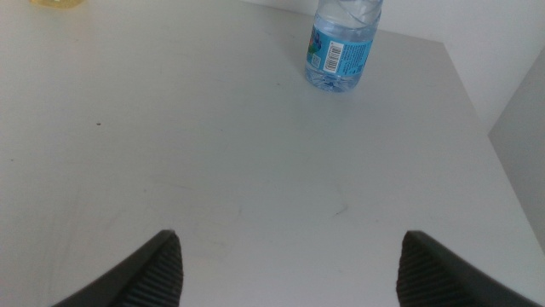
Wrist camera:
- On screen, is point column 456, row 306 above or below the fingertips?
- Below
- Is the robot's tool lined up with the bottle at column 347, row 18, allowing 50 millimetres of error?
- No
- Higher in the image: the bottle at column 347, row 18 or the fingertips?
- The bottle at column 347, row 18
